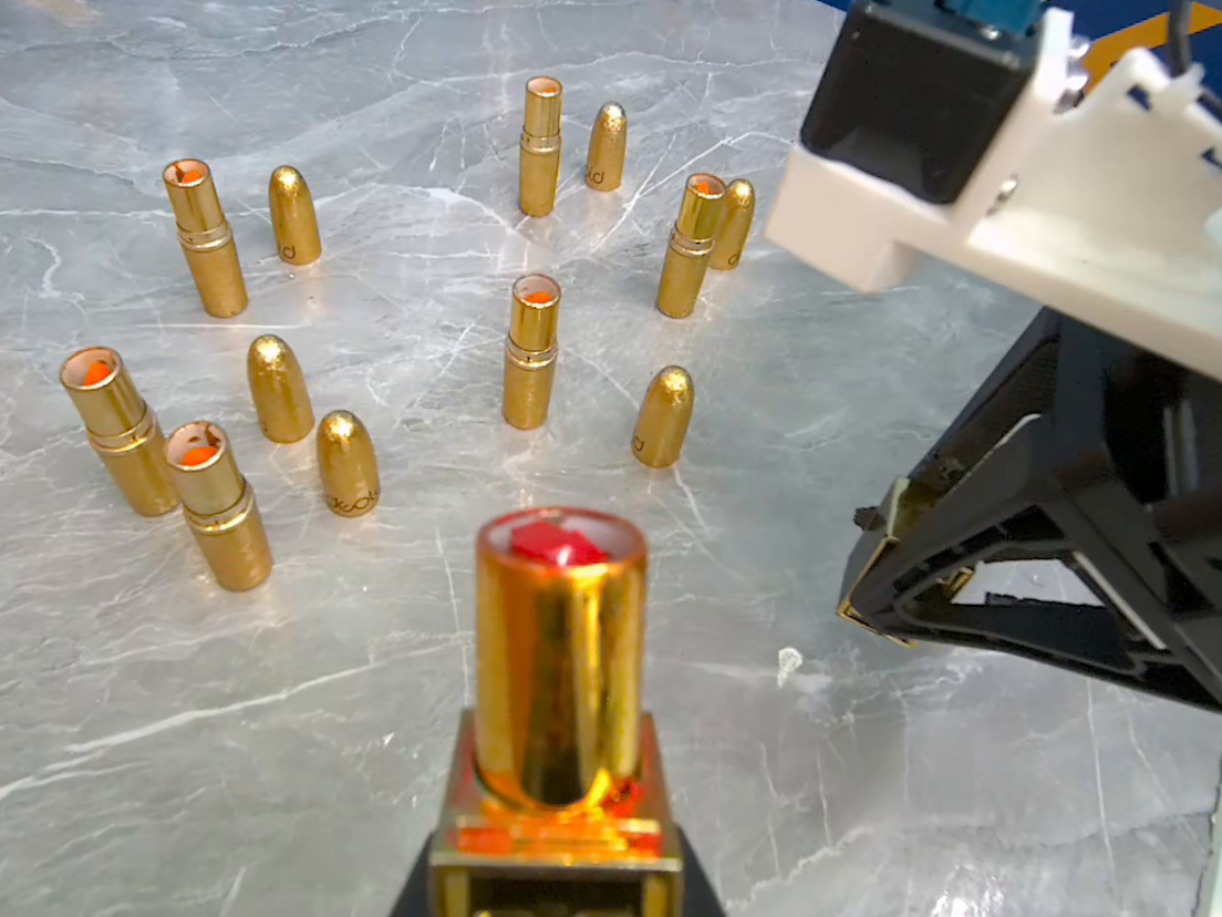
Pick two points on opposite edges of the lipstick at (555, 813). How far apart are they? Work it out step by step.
Actual span: about 2.2 cm
Endpoints: (442, 813), (670, 813)
Span in the image = 670 - 442 = 228 px
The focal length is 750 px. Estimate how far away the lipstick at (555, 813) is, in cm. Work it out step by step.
Distance = focal length * actual span / span in the image = 750 * 2.2 / 228 = 7.2 cm
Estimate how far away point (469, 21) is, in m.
0.496
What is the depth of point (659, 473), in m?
0.285
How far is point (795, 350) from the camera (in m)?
0.334
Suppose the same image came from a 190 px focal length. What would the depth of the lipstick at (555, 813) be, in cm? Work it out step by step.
Distance = focal length * actual span / span in the image = 190 * 2.2 / 228 = 1.8 cm
